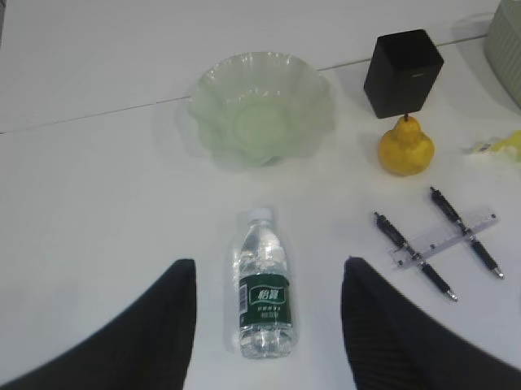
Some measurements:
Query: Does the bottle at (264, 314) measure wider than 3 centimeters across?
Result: yes
